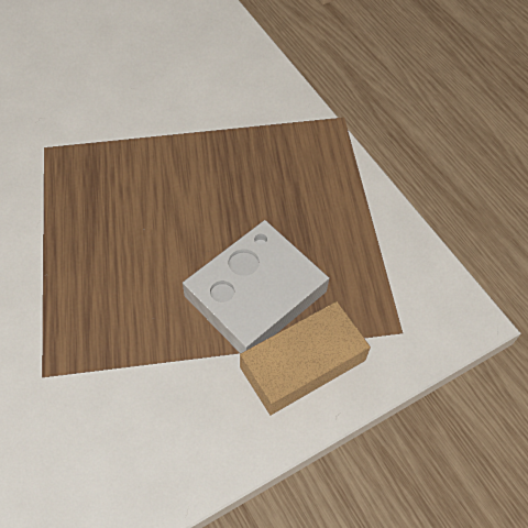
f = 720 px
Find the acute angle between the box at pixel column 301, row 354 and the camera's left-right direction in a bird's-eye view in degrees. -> 31 degrees.
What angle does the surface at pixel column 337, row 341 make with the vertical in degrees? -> 90 degrees.
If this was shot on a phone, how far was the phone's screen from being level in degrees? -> 31 degrees.
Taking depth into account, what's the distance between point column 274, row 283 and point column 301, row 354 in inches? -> 3 inches.
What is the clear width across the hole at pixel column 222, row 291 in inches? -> 1 inch.
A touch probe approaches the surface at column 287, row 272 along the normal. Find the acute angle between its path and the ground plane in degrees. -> 90 degrees.
